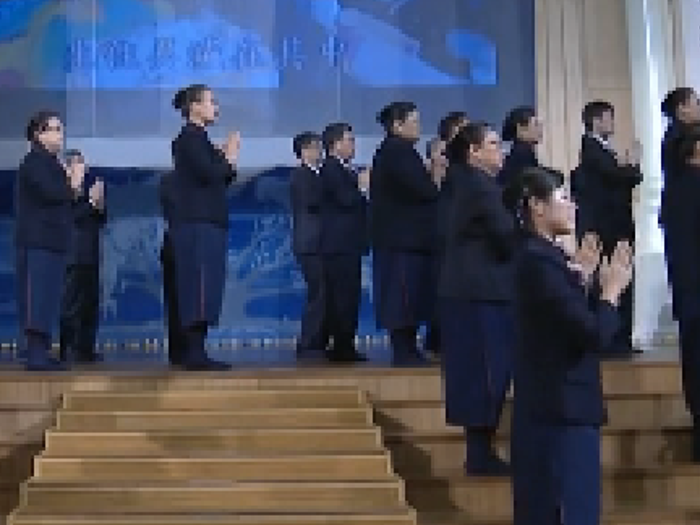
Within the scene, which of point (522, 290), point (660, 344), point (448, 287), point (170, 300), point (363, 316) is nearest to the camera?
point (522, 290)

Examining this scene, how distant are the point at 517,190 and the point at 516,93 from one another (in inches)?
229

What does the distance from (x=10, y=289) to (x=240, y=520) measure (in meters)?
5.78

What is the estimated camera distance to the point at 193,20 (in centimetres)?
1005

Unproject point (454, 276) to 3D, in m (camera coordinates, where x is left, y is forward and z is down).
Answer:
(-0.39, 5.33, 0.05)

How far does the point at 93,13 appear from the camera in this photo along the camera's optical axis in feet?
32.7

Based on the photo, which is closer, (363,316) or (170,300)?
(170,300)

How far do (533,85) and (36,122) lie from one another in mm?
4928

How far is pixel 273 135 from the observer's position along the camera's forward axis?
996 cm

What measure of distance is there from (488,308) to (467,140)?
0.64m

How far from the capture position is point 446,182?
6.04m

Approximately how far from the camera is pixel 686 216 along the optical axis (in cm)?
593

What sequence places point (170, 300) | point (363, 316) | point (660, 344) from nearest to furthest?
point (170, 300), point (660, 344), point (363, 316)

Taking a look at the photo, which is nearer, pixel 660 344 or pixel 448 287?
pixel 448 287

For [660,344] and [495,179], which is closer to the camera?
[495,179]

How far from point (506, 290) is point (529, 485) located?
128cm

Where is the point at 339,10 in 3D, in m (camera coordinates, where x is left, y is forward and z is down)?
(0.08, 10.10, -1.87)

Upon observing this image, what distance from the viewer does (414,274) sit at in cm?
650

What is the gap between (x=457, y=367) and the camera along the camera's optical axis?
17.4ft

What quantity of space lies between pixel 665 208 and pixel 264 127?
4.38 meters

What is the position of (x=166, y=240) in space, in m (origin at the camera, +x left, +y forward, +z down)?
(0.92, 6.80, -0.11)

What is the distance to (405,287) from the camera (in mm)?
6493

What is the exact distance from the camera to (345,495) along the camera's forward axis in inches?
189
